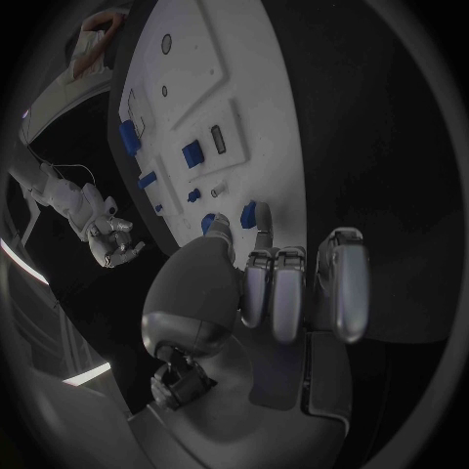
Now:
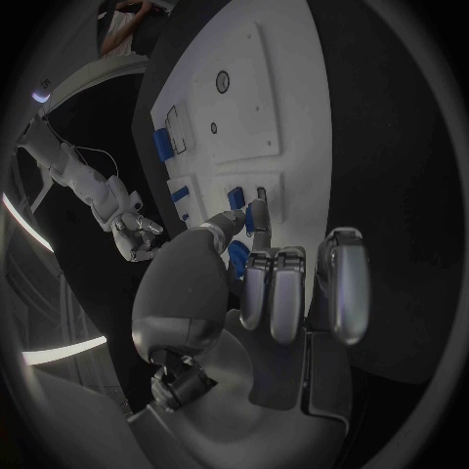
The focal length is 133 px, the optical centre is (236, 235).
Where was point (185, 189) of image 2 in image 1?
[152, 174]
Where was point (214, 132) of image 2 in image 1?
[165, 95]
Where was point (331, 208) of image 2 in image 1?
[302, 119]
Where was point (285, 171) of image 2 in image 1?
[237, 97]
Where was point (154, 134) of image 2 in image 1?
[120, 128]
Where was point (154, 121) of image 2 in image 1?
[122, 118]
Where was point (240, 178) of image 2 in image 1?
[193, 129]
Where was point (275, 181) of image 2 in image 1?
[226, 110]
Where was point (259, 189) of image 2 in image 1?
[213, 130]
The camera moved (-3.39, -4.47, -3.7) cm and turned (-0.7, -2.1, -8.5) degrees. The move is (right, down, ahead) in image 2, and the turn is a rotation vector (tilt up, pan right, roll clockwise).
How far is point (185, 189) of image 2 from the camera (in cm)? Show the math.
Match in image 1: (152, 174)
Lens distortion: too large to triangulate
Estimated depth ≈ 25.5 cm
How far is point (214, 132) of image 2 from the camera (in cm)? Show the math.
Match in image 1: (165, 95)
Lens distortion: too large to triangulate
Estimated depth ≈ 15.6 cm
